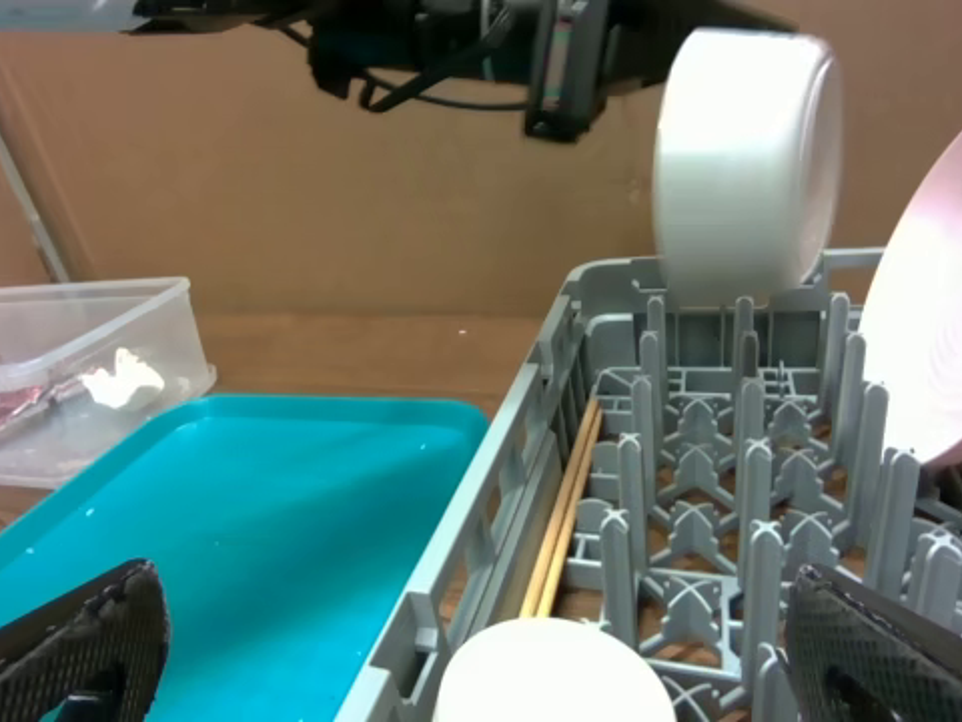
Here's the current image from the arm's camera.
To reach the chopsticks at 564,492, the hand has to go right.
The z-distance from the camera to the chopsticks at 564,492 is 352 mm.
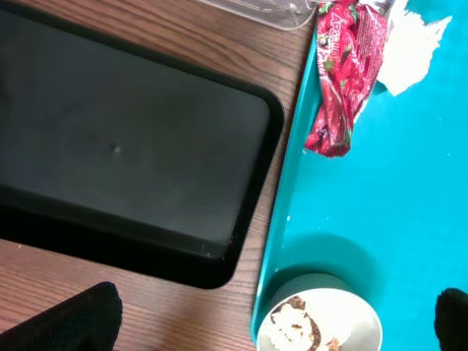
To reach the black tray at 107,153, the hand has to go left.
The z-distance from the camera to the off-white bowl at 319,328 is 347 mm.
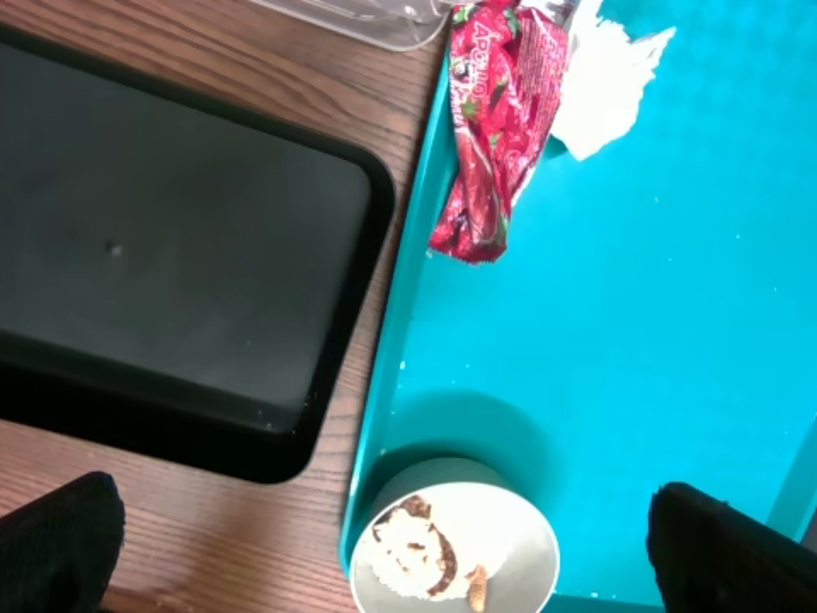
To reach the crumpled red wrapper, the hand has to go right.
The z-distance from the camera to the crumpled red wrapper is 270 mm.
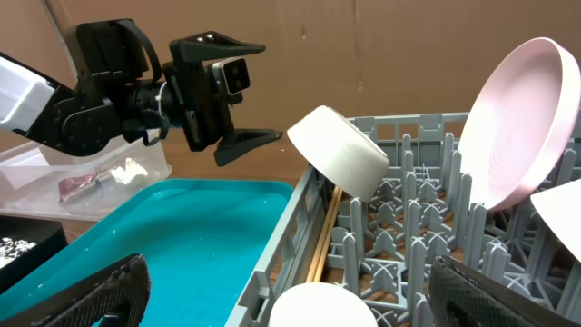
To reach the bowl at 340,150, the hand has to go right.
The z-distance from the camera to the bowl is 272 mm.
